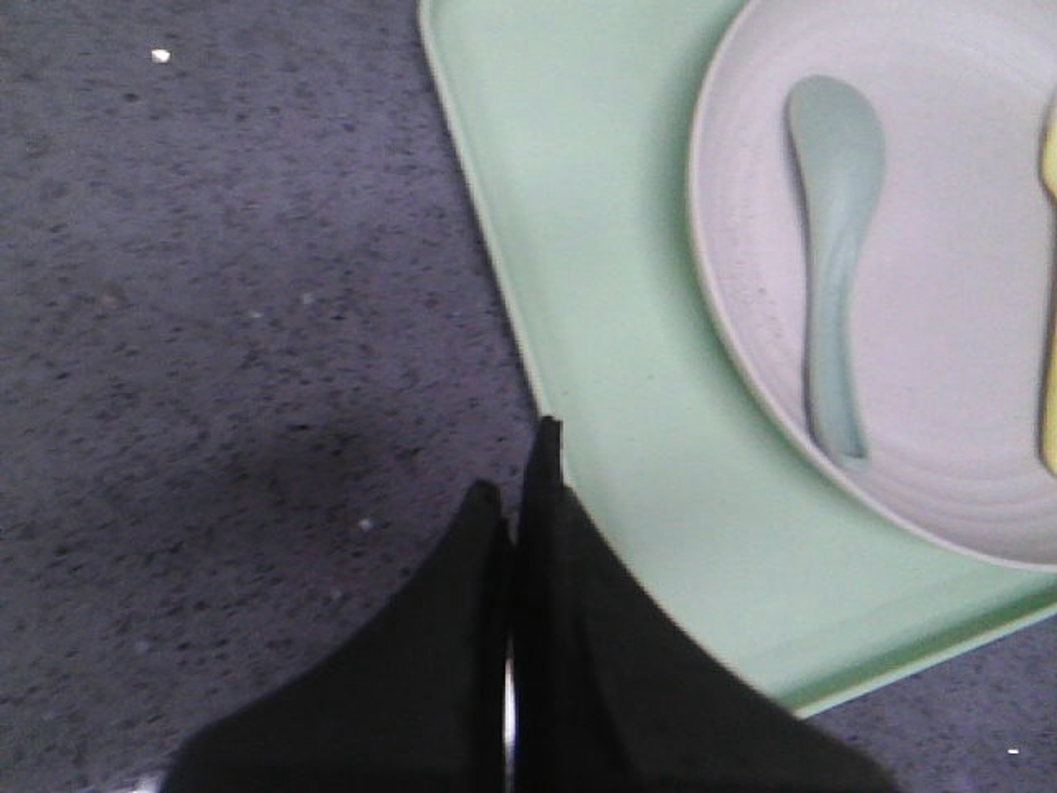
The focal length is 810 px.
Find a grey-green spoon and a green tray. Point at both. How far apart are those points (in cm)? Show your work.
Grey-green spoon: pixel (838, 139), depth ≈ 27.9 cm
Green tray: pixel (816, 598), depth ≈ 25.8 cm
Gap across the image ≈ 15.2 cm
Depth gap = 27.9 − 25.8 = 2.1 cm
Distance = √(gap across the image² + depth gap²) = √(15.2² + 2.1²) = 15.3 cm
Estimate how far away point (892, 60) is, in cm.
30.6
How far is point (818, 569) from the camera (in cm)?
26.1
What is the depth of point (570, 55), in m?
0.282
